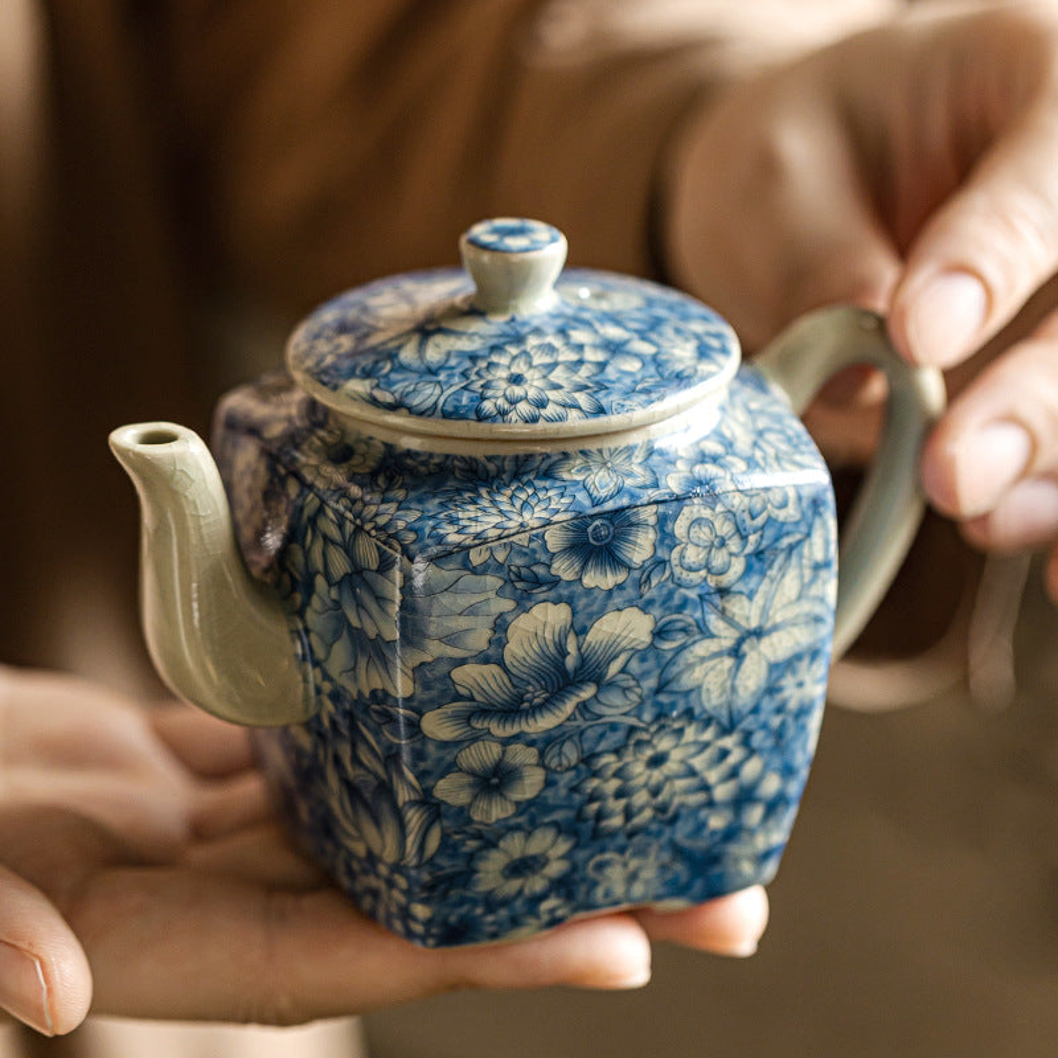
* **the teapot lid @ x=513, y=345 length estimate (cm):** 7.0
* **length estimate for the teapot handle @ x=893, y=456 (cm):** 6.1
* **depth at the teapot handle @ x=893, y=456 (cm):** 33.2
